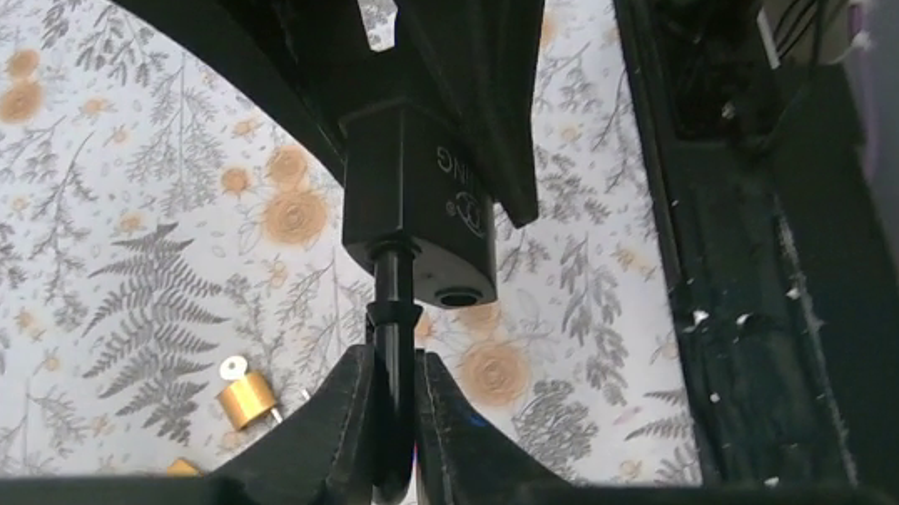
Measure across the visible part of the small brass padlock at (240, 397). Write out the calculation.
Actual size ~ 3.0 cm
Opposite edges: (222, 407), (266, 383)
Apparent size = sqrt((266 - 222)**2 + (407 - 383)**2) = 50 px
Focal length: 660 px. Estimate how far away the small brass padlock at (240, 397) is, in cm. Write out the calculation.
Depth = focal length * actual size / apparent size = 660 * 3.0 / 50 = 39.6 cm
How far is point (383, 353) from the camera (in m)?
0.13
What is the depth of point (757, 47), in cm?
44.2
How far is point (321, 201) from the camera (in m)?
0.45
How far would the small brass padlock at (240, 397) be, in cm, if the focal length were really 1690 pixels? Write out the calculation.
Depth = focal length * actual size / apparent size = 1690 * 3.0 / 50 = 101.4 cm
